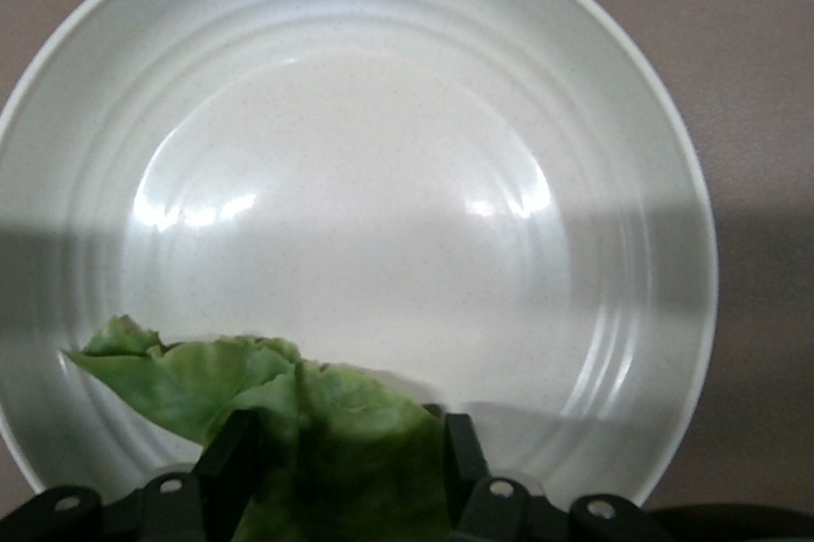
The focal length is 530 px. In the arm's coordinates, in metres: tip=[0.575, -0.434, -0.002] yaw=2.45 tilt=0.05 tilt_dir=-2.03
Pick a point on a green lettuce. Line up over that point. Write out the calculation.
Green lettuce: pixel (311, 427)
Where the gripper would land: (350, 454)
Error right in the picture ≈ -0.010 m
Error up in the picture ≈ 0.014 m
Picture right, in the arm's axes = (cos(yaw), sin(yaw)) = (cos(2.45), sin(2.45)) = (-0.770, 0.638)
Picture up, in the arm's axes = (-sin(yaw), cos(yaw)) = (-0.638, -0.770)
Move = error right × picture right + error up × picture up = -0.010 × (-0.770, 0.638) + 0.014 × (-0.638, -0.770) = (-0.001, -0.017) m
Target = tip + move = (0.575, -0.434) + (-0.001, -0.017) = (0.574, -0.451) m
Length of the move = √((-0.001)² + (-0.017)²) = 0.017 m
Already lined up (within 0.02 m)? 0.017 < 0.02, so yes
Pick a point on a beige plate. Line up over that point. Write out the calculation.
Beige plate: pixel (354, 167)
Where the gripper would land: (350, 454)
Error right in the picture ≈ 0.003 m
Error up in the picture ≈ 0.088 m
Picture right, in the arm's axes = (cos(yaw), sin(yaw)) = (cos(2.45), sin(2.45)) = (-0.770, 0.638)
Picture up, in the arm's axes = (-sin(yaw), cos(yaw)) = (-0.638, -0.770)
Move = error right × picture right + error up × picture up = 0.003 × (-0.770, 0.638) + 0.088 × (-0.638, -0.770) = (-0.058, -0.066) m
Target = tip + move = (0.575, -0.434) + (-0.058, -0.066) = (0.517, -0.500) m
Length of the move = √((-0.058)² + (-0.066)²) = 0.088 m
Already lined up (within 0.02 m)? 0.088 ≥ 0.02, so no
